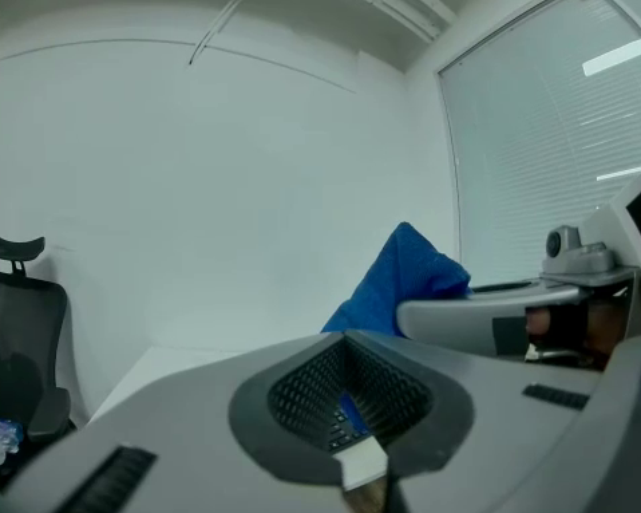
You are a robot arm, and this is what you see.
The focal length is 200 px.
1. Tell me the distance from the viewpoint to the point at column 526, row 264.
559 millimetres
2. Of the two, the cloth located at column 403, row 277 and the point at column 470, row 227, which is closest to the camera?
the cloth located at column 403, row 277
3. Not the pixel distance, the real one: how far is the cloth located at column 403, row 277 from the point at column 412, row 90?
1614 millimetres
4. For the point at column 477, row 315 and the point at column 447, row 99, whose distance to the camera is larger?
the point at column 447, row 99
